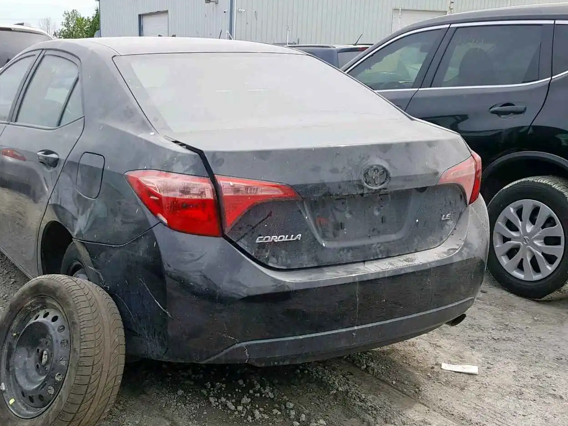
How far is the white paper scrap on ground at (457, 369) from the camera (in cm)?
351.4
